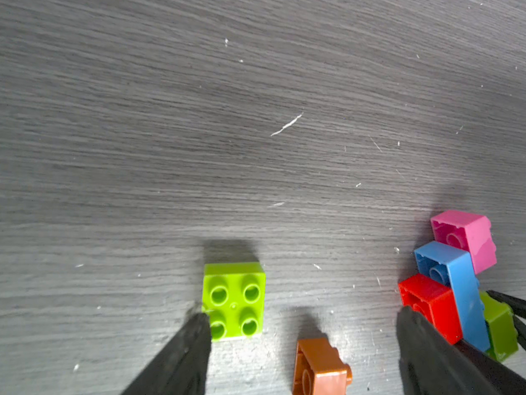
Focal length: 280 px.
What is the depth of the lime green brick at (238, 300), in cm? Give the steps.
Physical span ≈ 3.0 cm
Opposite edges: (202, 302), (264, 300)
Span in pixels = √((264 − 202)² + (302 − 300)²) = 62 px
Depth = focal length × physical span / span in pixels = 280 × 3.0 / 62 = 13.5 cm
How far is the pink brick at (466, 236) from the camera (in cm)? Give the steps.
Physical span ≈ 2.6 cm
Opposite edges: (457, 248), (483, 216)
Span in pixels = √((483 − 457)² + (248 − 216)²) = 41 px
Depth = focal length × physical span / span in pixels = 280 × 2.6 / 41 = 17.8 cm
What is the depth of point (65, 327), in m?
0.136
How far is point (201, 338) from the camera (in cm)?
8.9
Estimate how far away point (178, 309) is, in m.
0.152
